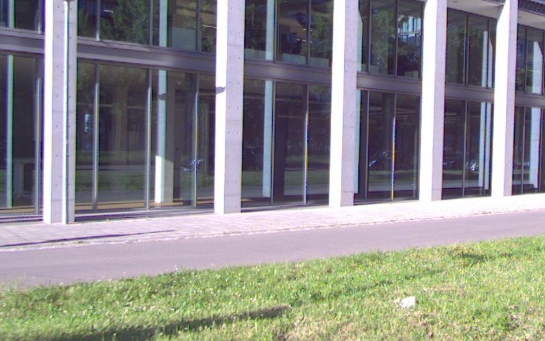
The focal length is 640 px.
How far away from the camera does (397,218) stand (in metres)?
15.4

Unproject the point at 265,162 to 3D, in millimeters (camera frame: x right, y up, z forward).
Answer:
(-193, 263, 21373)

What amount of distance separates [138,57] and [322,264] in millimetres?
9264

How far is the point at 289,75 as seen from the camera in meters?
19.1

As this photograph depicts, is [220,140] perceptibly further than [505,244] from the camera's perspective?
Yes

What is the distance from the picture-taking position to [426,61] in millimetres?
20318

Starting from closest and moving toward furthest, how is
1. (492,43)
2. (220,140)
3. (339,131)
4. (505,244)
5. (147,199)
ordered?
(505,244) < (220,140) < (339,131) < (147,199) < (492,43)

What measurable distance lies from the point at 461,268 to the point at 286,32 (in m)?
14.4

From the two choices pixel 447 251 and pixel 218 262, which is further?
pixel 447 251

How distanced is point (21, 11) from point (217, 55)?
509 centimetres

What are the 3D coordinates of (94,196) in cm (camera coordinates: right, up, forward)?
(-542, -75, 2025)

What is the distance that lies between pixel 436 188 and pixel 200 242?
433 inches

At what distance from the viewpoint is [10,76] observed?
15.2 meters

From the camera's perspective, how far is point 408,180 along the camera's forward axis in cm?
3047

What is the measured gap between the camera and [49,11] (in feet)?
45.3

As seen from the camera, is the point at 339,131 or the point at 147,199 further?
the point at 147,199

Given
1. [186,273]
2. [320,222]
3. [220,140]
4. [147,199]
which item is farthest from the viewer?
[147,199]

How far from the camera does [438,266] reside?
29.9ft

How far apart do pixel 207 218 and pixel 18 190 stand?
548 centimetres

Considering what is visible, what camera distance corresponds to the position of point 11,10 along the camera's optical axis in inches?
658

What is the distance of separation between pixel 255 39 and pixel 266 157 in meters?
9.84

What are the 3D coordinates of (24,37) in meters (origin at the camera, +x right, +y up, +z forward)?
(-5.62, 2.92, 15.15)

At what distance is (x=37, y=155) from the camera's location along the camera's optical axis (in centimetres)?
1549
